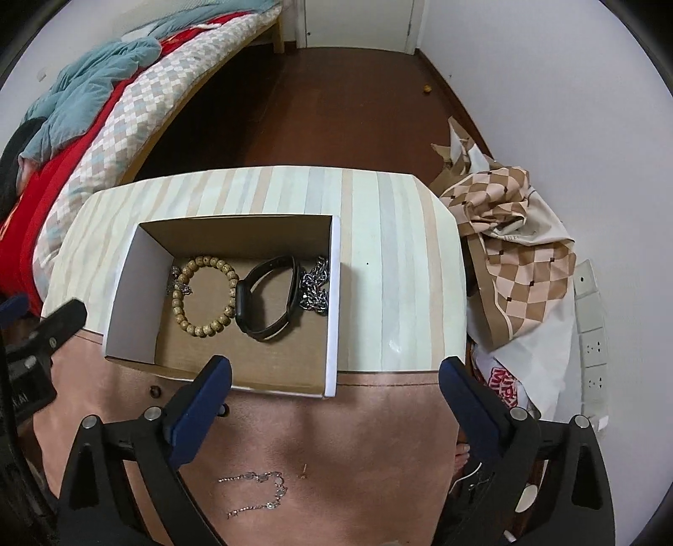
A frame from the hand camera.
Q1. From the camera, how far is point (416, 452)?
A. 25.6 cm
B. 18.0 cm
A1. B.

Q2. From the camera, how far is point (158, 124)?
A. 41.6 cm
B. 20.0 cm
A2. A.

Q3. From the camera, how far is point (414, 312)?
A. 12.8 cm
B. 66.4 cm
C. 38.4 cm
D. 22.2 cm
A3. D.

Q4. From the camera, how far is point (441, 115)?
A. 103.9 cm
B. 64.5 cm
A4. A.

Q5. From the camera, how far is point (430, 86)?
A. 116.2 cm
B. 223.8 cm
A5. A.

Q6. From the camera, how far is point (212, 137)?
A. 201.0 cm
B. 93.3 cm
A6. B.

